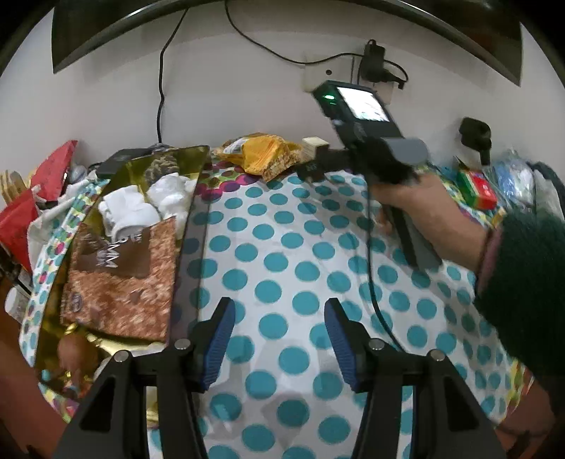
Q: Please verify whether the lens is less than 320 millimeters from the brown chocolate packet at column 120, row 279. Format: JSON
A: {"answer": true}
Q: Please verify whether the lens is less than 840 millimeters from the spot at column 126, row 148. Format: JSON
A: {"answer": true}
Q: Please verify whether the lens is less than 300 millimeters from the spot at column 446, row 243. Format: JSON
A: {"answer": true}
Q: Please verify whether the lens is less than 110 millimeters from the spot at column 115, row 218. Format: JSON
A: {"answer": false}
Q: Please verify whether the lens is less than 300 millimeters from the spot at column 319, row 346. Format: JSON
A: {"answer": true}
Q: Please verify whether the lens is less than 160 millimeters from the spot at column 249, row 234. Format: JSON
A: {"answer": false}
